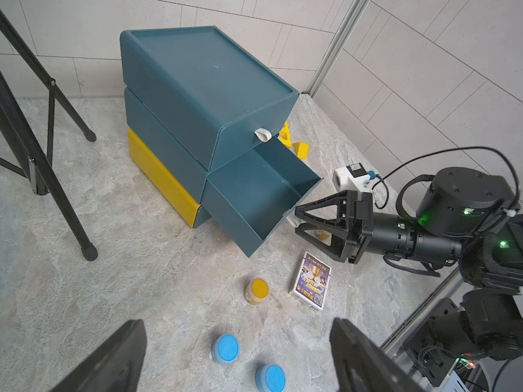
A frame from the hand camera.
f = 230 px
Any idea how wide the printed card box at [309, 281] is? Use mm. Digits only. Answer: 63
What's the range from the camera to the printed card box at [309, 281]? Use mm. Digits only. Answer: 422
